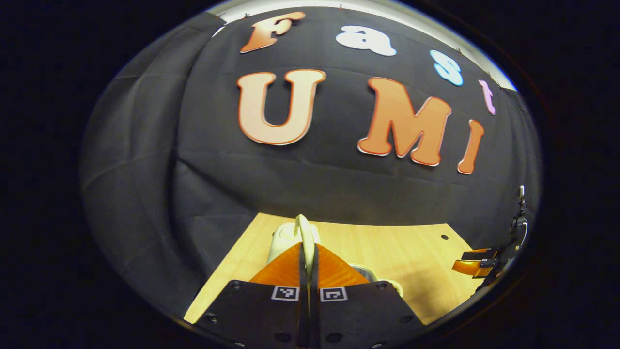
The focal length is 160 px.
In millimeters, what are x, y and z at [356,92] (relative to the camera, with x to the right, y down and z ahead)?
(162, -335, 450)

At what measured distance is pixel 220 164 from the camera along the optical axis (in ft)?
2.05

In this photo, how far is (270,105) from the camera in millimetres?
503

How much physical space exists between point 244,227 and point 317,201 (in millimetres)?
416

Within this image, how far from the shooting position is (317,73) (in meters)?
0.43

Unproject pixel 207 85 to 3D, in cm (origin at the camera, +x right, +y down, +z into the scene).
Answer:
(-47.1, -47.6, 46.6)

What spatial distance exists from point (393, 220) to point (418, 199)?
0.581 ft

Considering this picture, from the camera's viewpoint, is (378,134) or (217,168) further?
(217,168)

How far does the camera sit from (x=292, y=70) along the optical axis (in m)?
0.43

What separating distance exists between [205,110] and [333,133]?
1.890 ft

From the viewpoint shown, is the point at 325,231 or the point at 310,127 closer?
the point at 310,127

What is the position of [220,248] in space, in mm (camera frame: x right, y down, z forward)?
(-499, 446, 668)

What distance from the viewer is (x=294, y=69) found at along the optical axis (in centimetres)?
43.0

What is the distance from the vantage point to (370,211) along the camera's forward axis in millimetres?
672

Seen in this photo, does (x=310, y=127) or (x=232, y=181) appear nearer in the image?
(x=310, y=127)

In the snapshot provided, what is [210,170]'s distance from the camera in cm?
63.3

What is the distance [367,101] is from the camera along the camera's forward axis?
45.8 cm

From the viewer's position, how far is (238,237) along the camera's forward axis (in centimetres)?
70.1

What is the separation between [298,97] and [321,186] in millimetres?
405

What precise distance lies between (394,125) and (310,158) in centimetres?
34.8

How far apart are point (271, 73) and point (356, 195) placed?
656 mm
